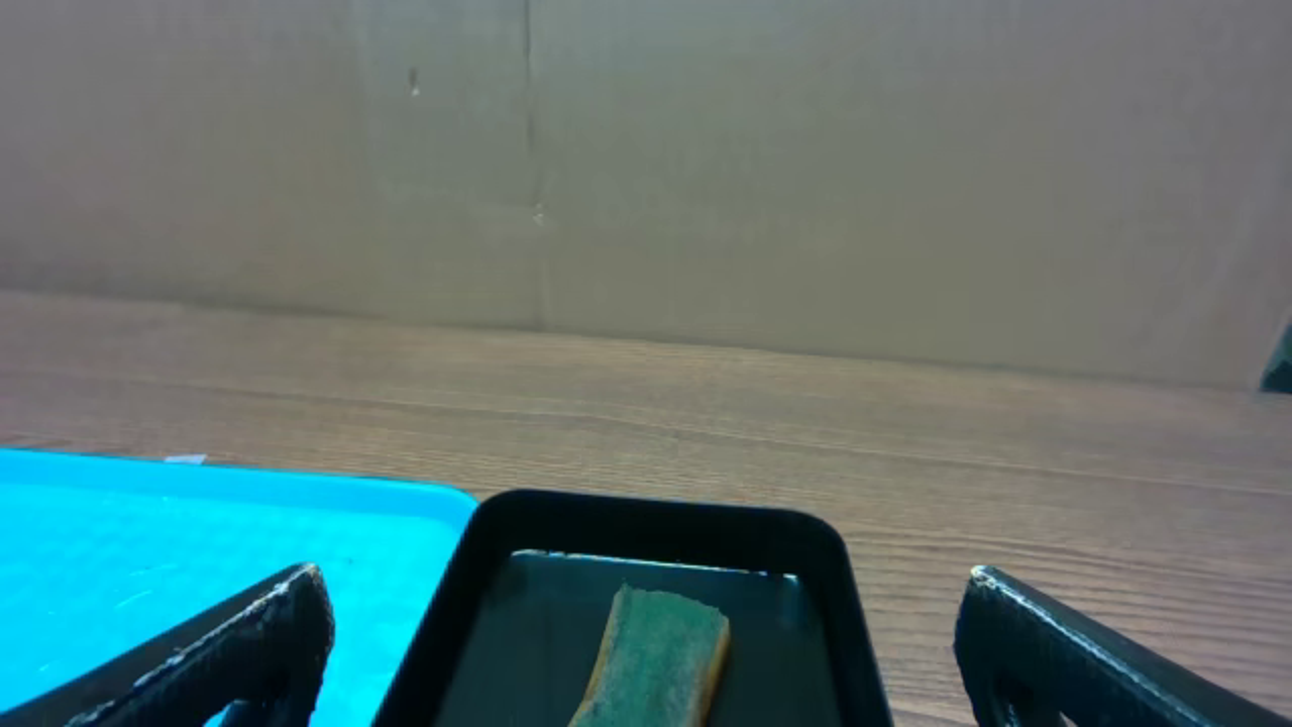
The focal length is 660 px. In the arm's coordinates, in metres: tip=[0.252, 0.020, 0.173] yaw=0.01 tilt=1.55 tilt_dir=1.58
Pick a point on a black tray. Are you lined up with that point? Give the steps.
Black tray: at (495, 669)
Where the gripper would land, going straight down: below the image
Offset right in the image ≈ -0.060 m
Offset up in the image ≈ 0.133 m
Image right, in the arm's axes = (cos(yaw), sin(yaw)) = (cos(0.01), sin(0.01)) = (1.000, 0.010)
Image up, in the arm's axes = (-sin(yaw), cos(yaw)) = (-0.010, 1.000)
Move = offset right * image right + offset up * image up = -0.060 * (1.000, 0.010) + 0.133 * (-0.010, 1.000) = (-0.061, 0.132) m
Goal = tip + move = (0.252, 0.020) + (-0.061, 0.132) = (0.191, 0.152) m
Distance to move = sqrt((-0.061)^2 + 0.132^2) = 0.145 m
Lined up (within 0.02 m)? 0.145 >= 0.02, so no
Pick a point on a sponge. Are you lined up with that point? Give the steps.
Sponge: at (667, 637)
Where the gripper would land, going straight down: below the image
Offset right in the image ≈ 0.016 m
Offset up in the image ≈ 0.131 m
Image right, in the arm's axes = (cos(yaw), sin(yaw)) = (cos(0.01), sin(0.01)) = (1.000, 0.010)
Image up, in the arm's axes = (-sin(yaw), cos(yaw)) = (-0.010, 1.000)
Move = offset right * image right + offset up * image up = 0.016 * (1.000, 0.010) + 0.131 * (-0.010, 1.000) = (0.015, 0.131) m
Goal = tip + move = (0.252, 0.020) + (0.015, 0.131) = (0.267, 0.151) m
Distance to move = sqrt(0.015^2 + 0.131^2) = 0.132 m
Lined up (within 0.02 m)? 0.132 >= 0.02, so no
